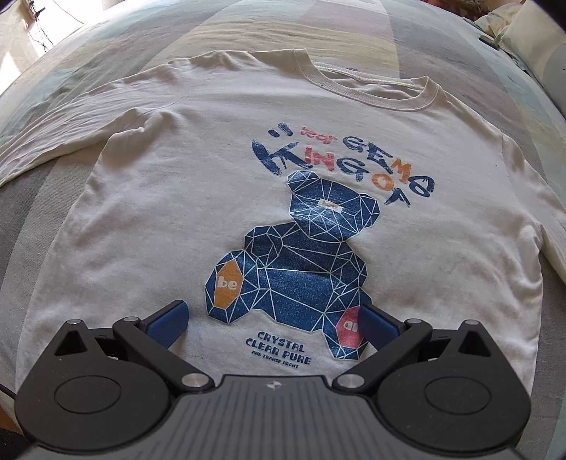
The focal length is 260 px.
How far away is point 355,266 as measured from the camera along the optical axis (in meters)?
0.156

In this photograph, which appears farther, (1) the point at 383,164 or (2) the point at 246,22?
(2) the point at 246,22

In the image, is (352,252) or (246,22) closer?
(352,252)

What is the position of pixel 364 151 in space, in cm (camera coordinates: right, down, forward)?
(7.3, -7.5, 19.6)

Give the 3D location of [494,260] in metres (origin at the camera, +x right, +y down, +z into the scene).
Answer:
(0.169, 0.014, 0.150)

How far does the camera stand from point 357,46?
28.6 cm

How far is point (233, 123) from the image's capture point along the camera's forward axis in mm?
212

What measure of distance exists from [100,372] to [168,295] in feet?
0.332

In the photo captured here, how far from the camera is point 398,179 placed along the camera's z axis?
0.601 ft

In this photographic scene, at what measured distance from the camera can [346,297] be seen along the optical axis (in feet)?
0.488

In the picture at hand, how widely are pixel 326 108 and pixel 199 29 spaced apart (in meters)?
0.318

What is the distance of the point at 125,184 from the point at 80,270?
0.077 m

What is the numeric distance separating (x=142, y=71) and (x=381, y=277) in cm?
37.4

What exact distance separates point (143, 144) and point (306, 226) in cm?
16.0

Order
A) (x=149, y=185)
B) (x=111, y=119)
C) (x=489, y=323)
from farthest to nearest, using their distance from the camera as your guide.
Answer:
(x=111, y=119), (x=149, y=185), (x=489, y=323)

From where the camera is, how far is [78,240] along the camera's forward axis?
164 mm

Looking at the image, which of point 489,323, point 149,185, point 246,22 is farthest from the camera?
point 246,22

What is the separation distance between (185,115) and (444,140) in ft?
0.817

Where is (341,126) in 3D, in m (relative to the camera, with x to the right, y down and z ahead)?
(0.058, -0.102, 0.208)

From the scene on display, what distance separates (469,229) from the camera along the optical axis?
16.2 centimetres

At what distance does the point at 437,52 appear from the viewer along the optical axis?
30.3cm

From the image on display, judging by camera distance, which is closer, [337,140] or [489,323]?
[489,323]

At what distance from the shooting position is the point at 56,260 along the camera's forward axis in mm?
155
